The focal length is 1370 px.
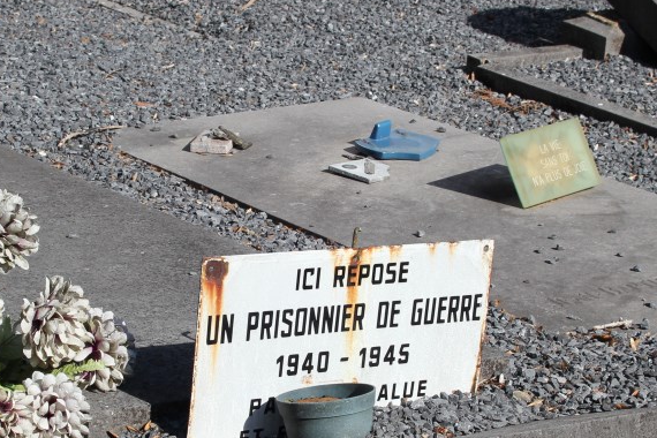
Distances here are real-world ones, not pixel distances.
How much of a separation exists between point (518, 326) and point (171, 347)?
4.86 feet

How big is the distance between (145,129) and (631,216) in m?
2.72

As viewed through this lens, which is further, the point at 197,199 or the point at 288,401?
the point at 197,199

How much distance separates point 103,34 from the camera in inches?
385

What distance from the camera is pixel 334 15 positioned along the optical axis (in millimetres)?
10724

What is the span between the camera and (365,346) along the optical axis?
4.36 metres

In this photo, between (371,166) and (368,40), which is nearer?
(371,166)

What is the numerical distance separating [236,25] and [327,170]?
3357mm

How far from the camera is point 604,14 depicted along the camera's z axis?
10.6 m

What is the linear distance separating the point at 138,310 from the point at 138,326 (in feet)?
0.47

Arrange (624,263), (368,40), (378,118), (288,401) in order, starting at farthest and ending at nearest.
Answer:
1. (368,40)
2. (378,118)
3. (624,263)
4. (288,401)

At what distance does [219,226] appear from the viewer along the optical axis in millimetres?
6328

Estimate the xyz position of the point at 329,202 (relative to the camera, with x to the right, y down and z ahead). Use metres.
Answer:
(0.00, -0.08, 6.77)

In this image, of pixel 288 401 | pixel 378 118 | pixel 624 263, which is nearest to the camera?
pixel 288 401

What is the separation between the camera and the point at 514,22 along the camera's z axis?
11.1 m

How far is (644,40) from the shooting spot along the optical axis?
10.1 metres

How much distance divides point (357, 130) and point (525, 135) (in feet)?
4.28

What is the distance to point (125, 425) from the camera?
4182 mm

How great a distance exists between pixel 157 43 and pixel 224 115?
1708mm

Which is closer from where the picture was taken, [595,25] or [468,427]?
[468,427]

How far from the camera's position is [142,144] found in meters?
7.45

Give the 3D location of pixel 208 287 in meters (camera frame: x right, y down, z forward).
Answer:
(-0.35, 0.20, 3.99)

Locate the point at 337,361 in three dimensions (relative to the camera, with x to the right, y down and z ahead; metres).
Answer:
(0.03, 0.45, 4.32)
